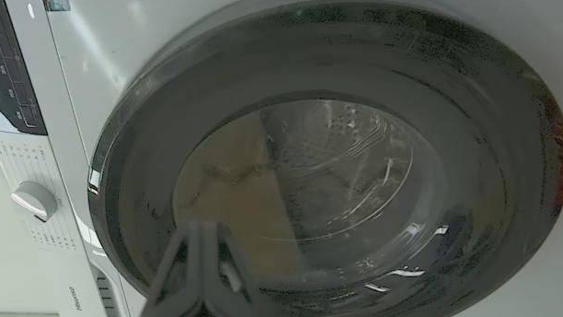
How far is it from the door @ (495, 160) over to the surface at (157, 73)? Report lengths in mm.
318 millimeters
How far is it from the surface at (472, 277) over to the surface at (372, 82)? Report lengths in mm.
290 millimeters
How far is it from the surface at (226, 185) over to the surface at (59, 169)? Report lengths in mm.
199 millimeters
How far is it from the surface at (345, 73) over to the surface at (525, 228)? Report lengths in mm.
267 millimeters
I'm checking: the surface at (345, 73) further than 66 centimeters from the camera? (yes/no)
no
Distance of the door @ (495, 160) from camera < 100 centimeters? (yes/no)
yes
